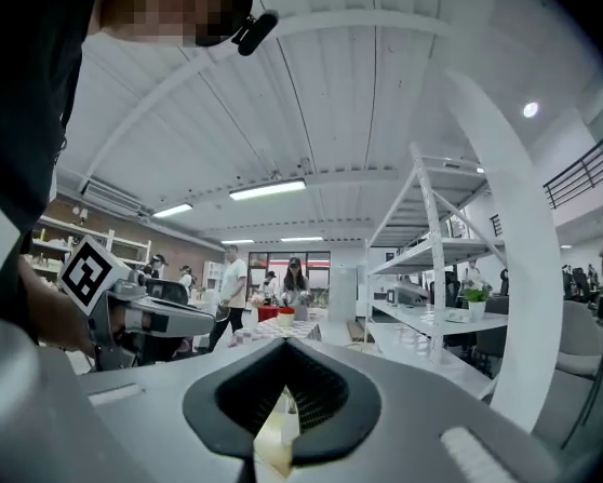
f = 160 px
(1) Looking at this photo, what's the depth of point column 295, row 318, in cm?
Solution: ~195.7 cm
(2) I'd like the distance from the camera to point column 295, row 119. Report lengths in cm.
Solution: ~156.6 cm
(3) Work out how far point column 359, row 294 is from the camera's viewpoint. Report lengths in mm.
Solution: ~4964 mm
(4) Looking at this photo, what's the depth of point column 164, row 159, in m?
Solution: ~1.844 m
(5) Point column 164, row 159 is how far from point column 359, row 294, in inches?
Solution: ~227.7 in
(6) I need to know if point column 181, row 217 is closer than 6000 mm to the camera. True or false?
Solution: true
